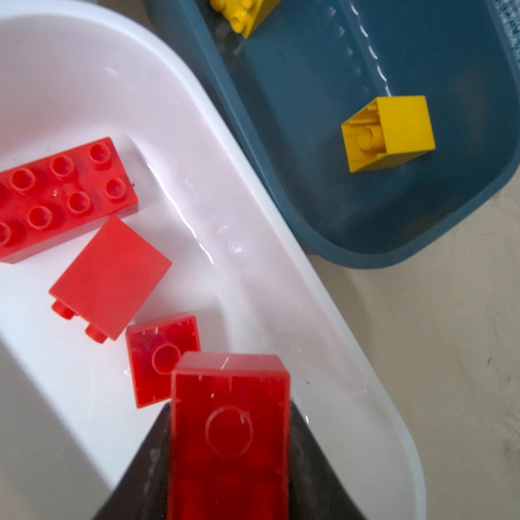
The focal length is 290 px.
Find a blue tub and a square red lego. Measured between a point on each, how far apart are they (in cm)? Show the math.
Blue tub: pixel (329, 55), depth ≈ 19.9 cm
Square red lego: pixel (110, 278), depth ≈ 12.5 cm
Difference in the image plane ≈ 18.2 cm
Depth difference = 19.9 − 12.5 = 7.4 cm
Total distance = √(difference in the image plane² + depth difference²) = √(18.2² + 7.4²) = 19.6 cm
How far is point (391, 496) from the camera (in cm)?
12.6
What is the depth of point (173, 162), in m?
0.143
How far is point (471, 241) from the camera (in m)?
0.230
